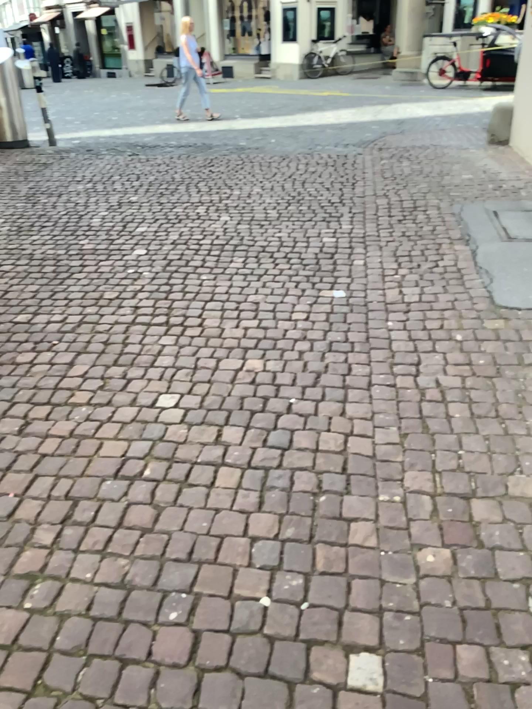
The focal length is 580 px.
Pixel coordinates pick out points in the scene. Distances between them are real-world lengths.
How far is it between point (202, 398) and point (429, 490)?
42.2 inches

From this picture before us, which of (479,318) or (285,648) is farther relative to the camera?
(479,318)

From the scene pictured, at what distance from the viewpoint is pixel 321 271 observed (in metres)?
3.89

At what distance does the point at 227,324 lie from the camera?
129 inches

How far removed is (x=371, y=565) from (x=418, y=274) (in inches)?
93.6

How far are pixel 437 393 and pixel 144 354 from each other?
147cm

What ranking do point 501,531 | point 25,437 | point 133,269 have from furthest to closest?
1. point 133,269
2. point 25,437
3. point 501,531

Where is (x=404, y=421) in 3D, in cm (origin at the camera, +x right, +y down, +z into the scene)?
(58, 31, 241)

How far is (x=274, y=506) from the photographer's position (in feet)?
6.59

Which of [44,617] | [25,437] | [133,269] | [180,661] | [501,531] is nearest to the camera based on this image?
[180,661]

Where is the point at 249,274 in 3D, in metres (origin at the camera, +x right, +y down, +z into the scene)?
(-0.10, -0.49, 3.90)

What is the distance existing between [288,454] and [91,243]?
9.96ft

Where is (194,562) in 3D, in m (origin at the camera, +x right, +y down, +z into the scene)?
(-0.22, 0.67, 1.82)

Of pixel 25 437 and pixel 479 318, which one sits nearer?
pixel 25 437

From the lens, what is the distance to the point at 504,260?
374 centimetres

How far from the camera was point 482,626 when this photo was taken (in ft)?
5.16

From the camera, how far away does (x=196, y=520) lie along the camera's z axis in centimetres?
198

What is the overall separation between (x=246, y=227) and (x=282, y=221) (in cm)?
31

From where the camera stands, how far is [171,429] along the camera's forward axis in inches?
96.0

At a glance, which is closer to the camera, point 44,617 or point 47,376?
point 44,617

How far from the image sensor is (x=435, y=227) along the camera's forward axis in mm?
4508

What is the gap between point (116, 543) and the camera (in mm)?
1914

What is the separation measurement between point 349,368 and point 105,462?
1201 mm
